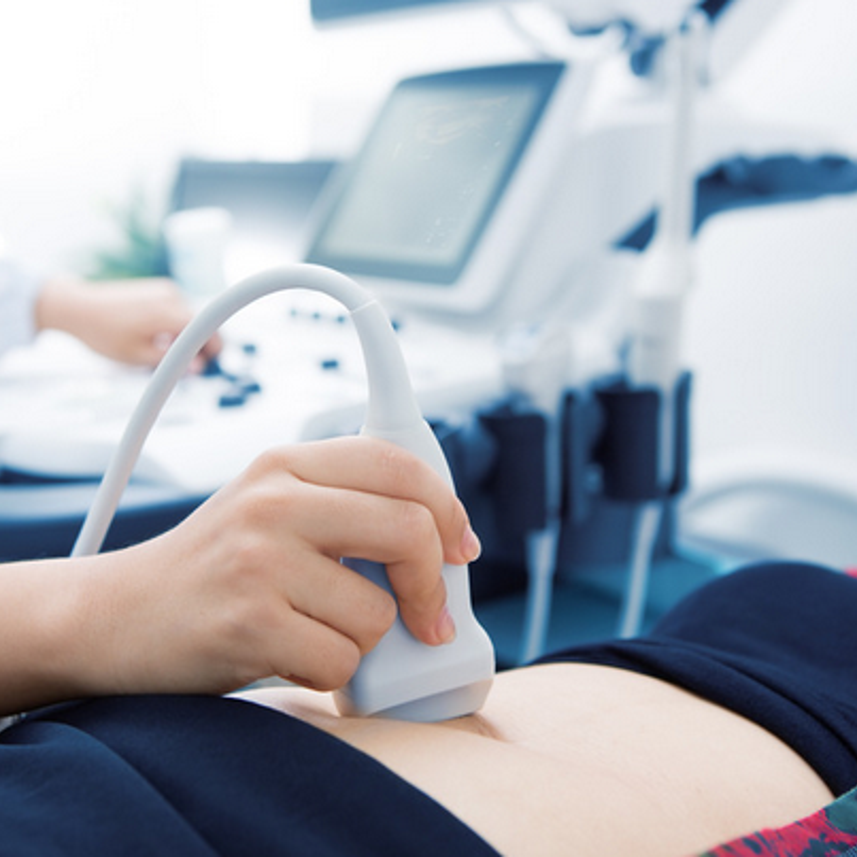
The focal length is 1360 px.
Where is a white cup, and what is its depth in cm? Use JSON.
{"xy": [198, 249], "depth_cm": 116.2}
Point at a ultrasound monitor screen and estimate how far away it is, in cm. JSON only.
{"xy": [432, 173], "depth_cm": 94.2}
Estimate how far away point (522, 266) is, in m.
0.900
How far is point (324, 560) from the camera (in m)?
0.458
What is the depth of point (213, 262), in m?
1.166
